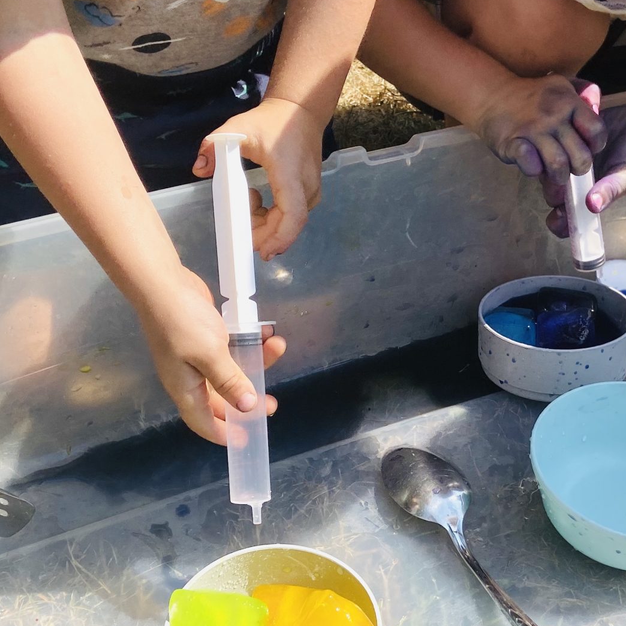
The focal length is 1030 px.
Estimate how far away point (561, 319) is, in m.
0.956
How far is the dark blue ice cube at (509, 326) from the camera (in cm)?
97.1
